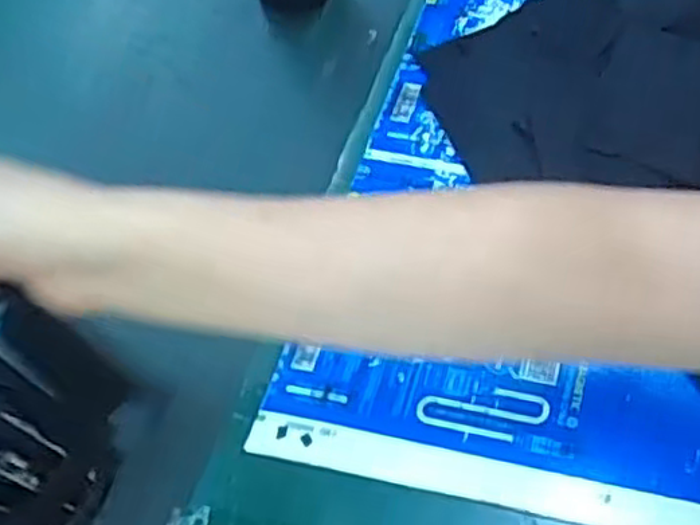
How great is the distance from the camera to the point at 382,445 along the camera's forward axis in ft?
1.383

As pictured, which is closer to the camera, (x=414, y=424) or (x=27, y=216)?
(x=27, y=216)

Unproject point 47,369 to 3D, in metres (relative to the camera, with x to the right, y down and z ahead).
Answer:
(-0.139, 0.051, 0.429)

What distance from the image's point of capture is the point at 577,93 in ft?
1.508

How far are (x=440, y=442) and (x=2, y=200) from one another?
8.66 inches

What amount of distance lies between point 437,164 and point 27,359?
0.796 ft

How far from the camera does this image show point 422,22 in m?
0.573

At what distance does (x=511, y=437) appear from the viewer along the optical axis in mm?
413

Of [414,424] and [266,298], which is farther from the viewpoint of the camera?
[414,424]

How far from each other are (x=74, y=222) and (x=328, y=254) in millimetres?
93

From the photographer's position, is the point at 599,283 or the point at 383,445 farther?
the point at 383,445

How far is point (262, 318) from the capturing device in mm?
352

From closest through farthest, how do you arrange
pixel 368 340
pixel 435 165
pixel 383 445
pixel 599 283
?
pixel 599 283
pixel 368 340
pixel 383 445
pixel 435 165

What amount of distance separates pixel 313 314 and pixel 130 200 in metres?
0.081

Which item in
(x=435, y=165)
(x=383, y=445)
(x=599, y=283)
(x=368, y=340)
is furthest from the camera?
(x=435, y=165)

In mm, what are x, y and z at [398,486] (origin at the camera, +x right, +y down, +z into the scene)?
(25, 110, 409)

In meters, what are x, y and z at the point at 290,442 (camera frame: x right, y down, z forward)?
(-0.028, 0.091, 0.432)

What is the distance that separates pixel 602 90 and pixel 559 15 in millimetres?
93

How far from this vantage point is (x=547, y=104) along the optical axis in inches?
18.57

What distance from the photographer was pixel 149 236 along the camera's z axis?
0.334 meters

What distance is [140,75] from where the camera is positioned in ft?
2.244

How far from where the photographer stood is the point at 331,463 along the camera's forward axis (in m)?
0.422

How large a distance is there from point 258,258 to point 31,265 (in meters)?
0.084
